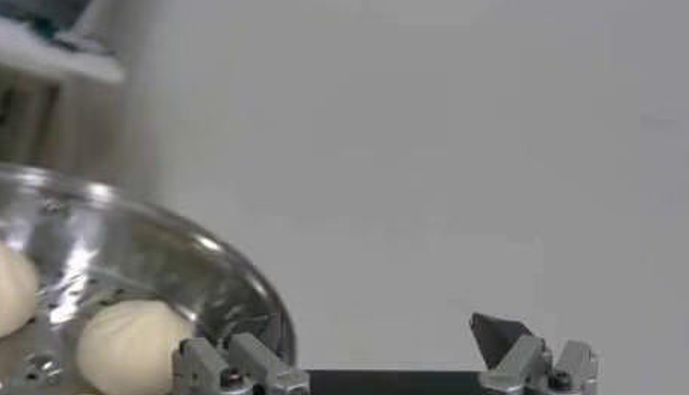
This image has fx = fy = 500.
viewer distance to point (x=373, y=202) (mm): 593
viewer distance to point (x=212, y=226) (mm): 838
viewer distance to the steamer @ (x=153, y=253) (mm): 438
